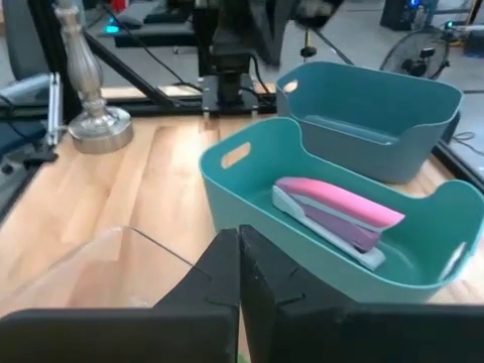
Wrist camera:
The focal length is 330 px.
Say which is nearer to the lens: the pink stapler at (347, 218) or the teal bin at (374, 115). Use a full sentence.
In the depth comparison of the pink stapler at (347, 218) and the teal bin at (374, 115), the closer one is the pink stapler.
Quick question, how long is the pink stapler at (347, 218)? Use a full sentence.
The maximum extent of the pink stapler at (347, 218) is roughly 15.3 cm.
